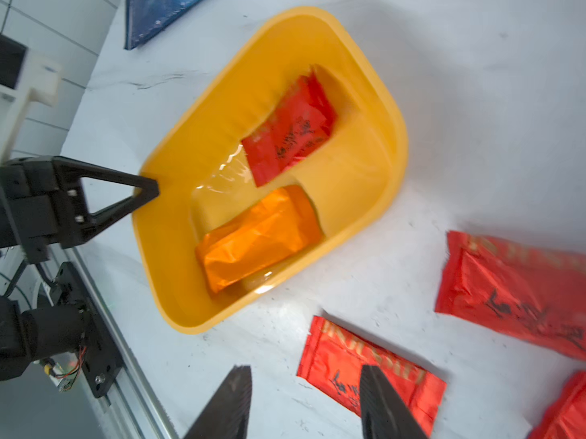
Robot, how far forward along the tool axis is the red tea bag at (x=571, y=303) from your fingertips?
=> 5.6 centimetres or so.
Robot, how far forward along the tool axis is the orange tea bag at (x=276, y=228) from your fingertips?
=> 14.9 centimetres or so.
Verify: TCP axis passes within 2.3 centimetres of the orange tea bag at (x=276, y=228).
=> no
Is the red tea bag at (x=571, y=303) leftward or rightward of the gripper?
=> For the red tea bag at (x=571, y=303), it's right.
